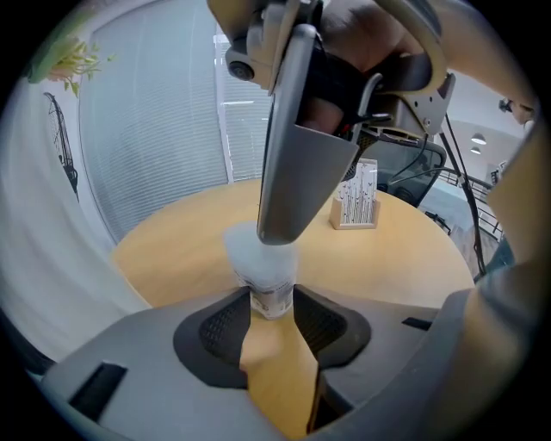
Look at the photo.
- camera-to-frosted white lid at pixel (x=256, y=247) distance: 105 mm
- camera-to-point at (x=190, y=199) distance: 540 mm
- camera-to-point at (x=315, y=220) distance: 299 mm
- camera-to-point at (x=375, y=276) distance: 148 mm
